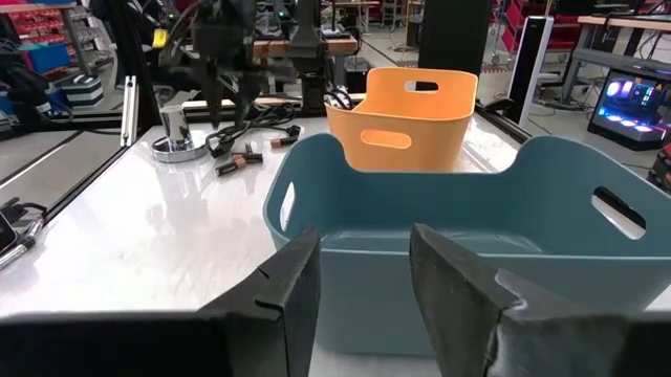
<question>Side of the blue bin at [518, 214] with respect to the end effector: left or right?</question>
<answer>Right, I think.</answer>
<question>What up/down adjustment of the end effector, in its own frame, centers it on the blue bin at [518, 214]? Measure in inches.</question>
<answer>It's 3.7 in down.</answer>
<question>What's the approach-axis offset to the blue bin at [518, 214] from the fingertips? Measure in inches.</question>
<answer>8.9 in more.</answer>
